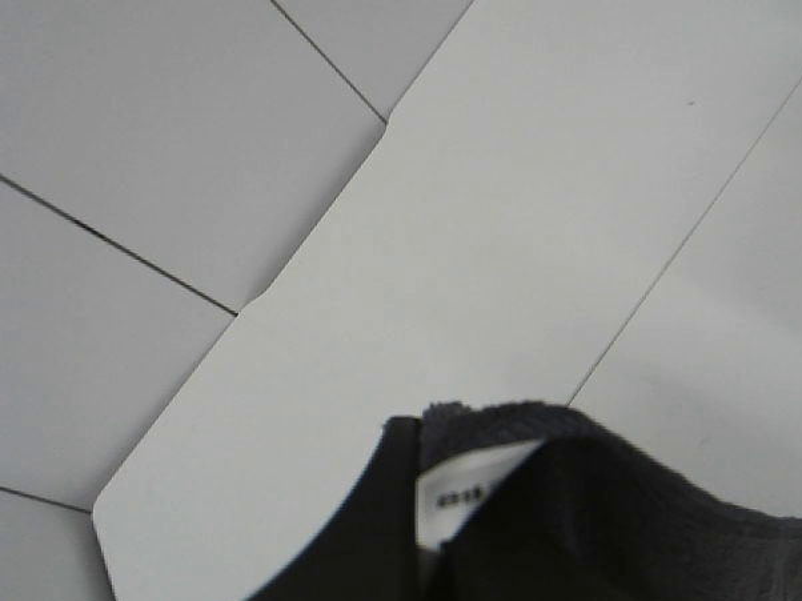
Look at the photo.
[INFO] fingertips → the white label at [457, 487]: 0.031 m
